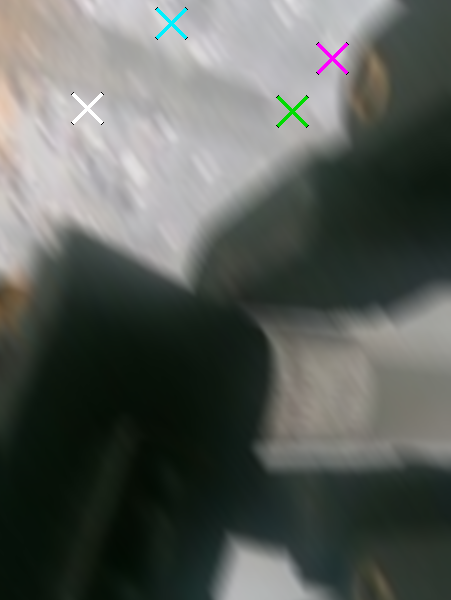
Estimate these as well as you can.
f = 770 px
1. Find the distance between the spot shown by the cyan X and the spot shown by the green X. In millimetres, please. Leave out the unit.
43
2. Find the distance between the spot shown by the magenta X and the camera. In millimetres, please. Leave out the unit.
213
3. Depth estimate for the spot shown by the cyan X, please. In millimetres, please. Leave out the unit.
190
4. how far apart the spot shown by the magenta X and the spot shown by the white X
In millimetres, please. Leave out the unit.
65
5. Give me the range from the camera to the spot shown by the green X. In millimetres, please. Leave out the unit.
219
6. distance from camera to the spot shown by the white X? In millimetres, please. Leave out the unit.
212
